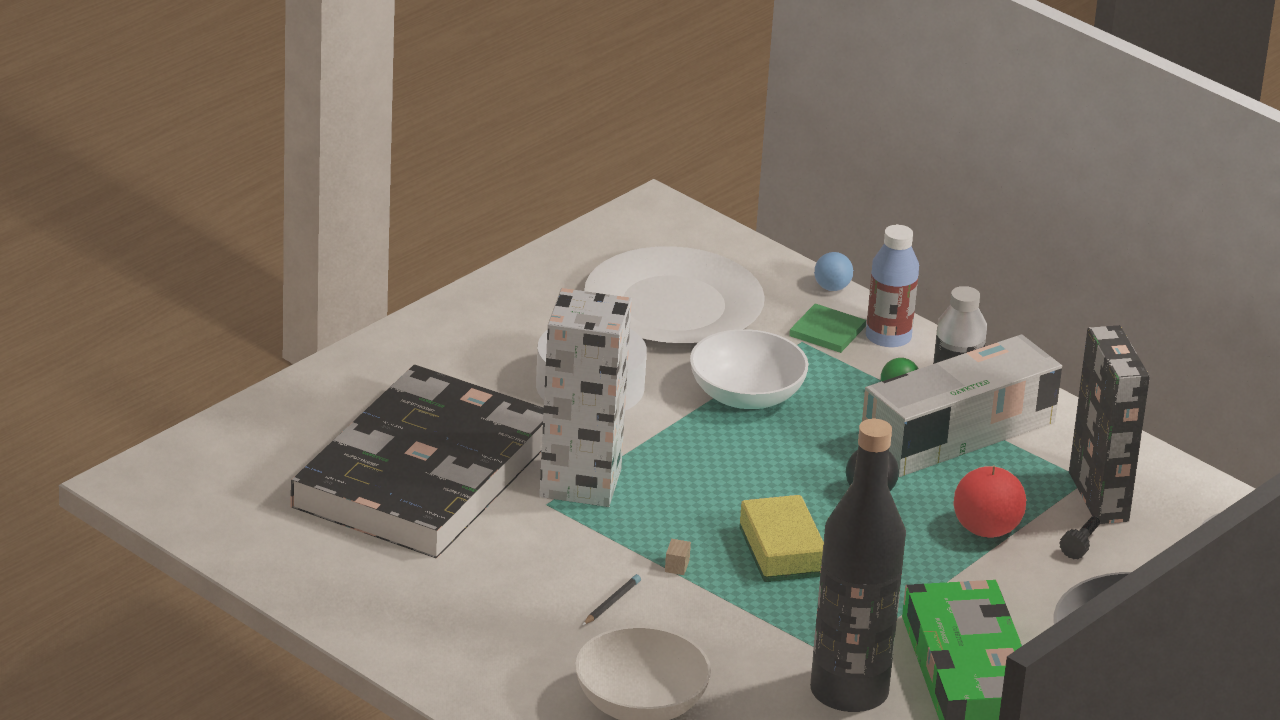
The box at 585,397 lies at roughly 13.9 ft from the camera.
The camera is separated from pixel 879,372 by 14.9 ft.
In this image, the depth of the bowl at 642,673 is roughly 13.3 ft.
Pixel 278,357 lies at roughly 19.7 ft from the camera.
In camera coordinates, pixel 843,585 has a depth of 13.0 ft.
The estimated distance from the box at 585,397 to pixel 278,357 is 6.0 ft.
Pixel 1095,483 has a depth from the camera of 14.2 ft.
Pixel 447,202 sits 20.9 ft from the camera.
